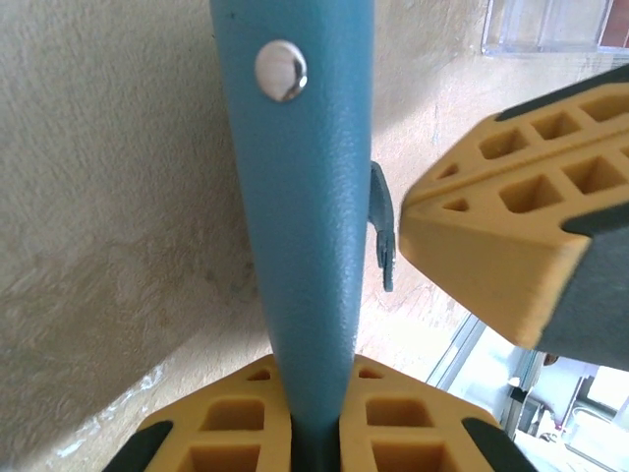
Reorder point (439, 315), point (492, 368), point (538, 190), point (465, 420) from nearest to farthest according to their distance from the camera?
point (465, 420) < point (538, 190) < point (439, 315) < point (492, 368)

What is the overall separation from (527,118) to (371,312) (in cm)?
10.9

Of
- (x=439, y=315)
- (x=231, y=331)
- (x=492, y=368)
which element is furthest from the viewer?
(x=492, y=368)

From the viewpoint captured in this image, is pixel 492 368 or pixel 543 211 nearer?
pixel 543 211

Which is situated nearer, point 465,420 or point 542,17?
point 465,420

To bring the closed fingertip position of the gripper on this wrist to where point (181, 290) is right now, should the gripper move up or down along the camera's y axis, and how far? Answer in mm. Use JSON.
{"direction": "up", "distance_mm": 20}

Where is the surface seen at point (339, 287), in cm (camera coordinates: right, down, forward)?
(0.4, 0.8, 5.5)

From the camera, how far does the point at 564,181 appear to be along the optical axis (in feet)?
0.256

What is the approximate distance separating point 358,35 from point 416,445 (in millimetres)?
59

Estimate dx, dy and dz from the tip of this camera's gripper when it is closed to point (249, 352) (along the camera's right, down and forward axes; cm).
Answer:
(-2.0, 0.3, 2.7)

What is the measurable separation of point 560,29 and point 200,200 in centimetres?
23.2

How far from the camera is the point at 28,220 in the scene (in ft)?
0.216

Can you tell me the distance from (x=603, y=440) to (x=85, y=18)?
3.589m

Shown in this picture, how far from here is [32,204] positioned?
66 mm

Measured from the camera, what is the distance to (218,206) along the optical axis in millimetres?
96

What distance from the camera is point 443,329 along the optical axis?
0.921 ft

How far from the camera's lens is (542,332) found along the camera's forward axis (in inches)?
3.37

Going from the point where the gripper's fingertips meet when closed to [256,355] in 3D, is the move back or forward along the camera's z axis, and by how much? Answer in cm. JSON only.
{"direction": "forward", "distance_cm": 3.0}

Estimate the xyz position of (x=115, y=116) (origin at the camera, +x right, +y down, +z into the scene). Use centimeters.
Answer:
(-3.7, -2.2, 7.2)

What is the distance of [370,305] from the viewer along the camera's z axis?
0.578ft

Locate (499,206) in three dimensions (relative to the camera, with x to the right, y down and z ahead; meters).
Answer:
(0.040, -0.006, 0.081)

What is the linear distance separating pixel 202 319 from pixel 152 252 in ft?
0.085

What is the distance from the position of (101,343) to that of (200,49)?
0.067 m

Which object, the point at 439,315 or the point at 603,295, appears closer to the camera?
the point at 603,295

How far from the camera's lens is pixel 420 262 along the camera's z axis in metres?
0.098

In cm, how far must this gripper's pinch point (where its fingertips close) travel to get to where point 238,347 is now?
3.2

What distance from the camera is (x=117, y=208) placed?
0.253 feet
